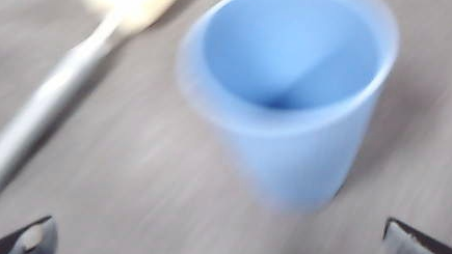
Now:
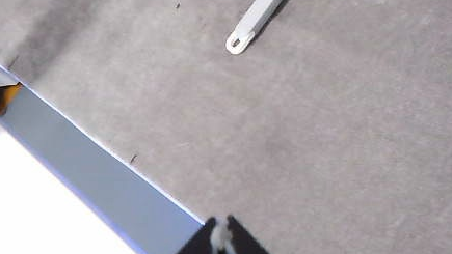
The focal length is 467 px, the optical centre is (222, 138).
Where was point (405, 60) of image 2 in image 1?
[165, 247]
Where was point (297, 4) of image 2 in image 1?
[35, 170]
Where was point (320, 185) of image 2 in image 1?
out of view
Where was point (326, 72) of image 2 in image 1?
out of view
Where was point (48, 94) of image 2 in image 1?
out of view
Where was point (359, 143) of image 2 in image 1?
out of view
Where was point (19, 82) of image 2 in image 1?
out of view
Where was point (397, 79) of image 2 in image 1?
out of view
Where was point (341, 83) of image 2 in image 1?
out of view
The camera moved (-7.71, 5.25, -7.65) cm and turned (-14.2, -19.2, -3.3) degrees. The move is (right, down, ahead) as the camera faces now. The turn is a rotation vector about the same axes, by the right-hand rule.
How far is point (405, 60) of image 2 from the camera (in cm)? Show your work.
In image 1: (165, 247)
Lens distortion: small
Without the rotation = (165, 247) rotated by (14.2, 19.2, 3.3) degrees = (321, 130)
Shift in x = 321 - 405 = -84 px
Pixels from centre = 321 - 222 = 99 px
Depth = (focal length * move right - pixels from centre * move ahead) / shift = (467 * (-7.71) - 99 * (-7.65)) / (-84) = (-3600.57 - (-757.35)) / (-84) = -2843.22 / (-84) = 33.8 cm
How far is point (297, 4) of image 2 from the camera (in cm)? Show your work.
In image 1: (35, 170)
Lens distortion: small
Without the rotation = (35, 170) rotated by (14.2, 19.2, 3.3) degrees = (202, 48)
Shift in x = 202 - 297 = -95 px
Pixels from centre = 202 - 222 = -20 px
Depth = (focal length * move right - pixels from centre * move ahead) / shift = (467 * (-7.71) - (-20) * (-7.65)) / (-95) = (-3600.57 - 153) / (-95) = -3753.57 / (-95) = 39.5 cm
